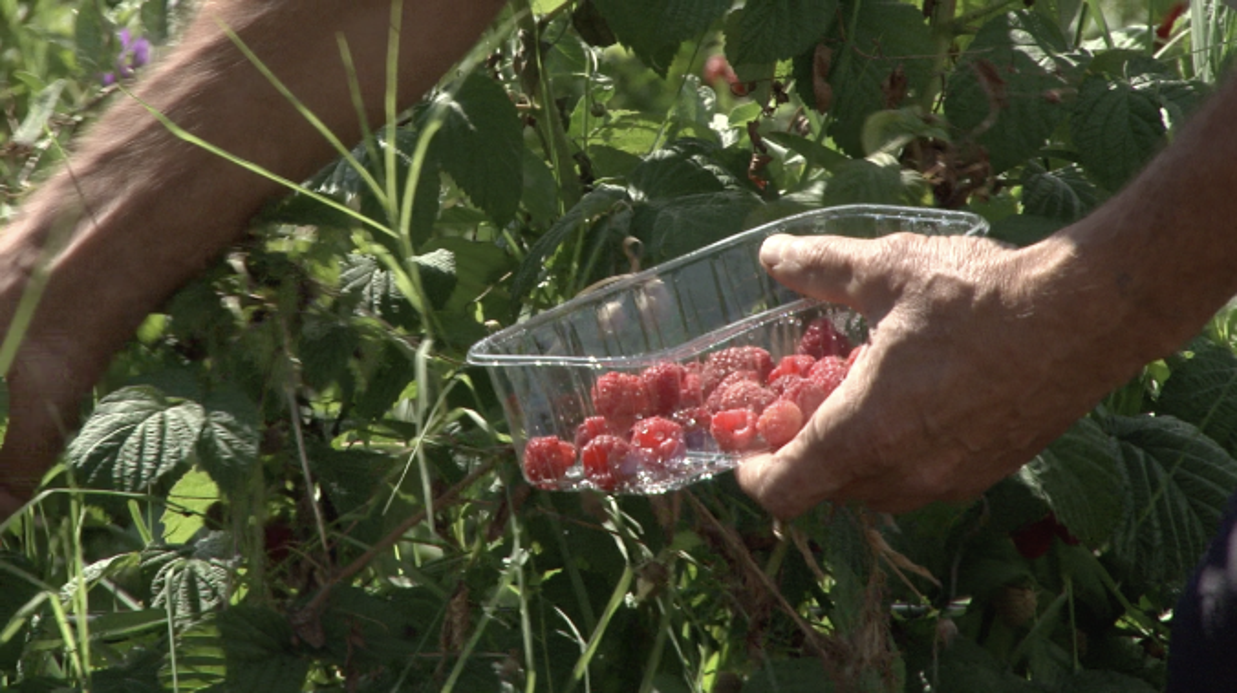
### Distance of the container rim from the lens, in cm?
72.1 cm

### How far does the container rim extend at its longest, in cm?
17.5 cm

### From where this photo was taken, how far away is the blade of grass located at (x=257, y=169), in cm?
64.2 cm

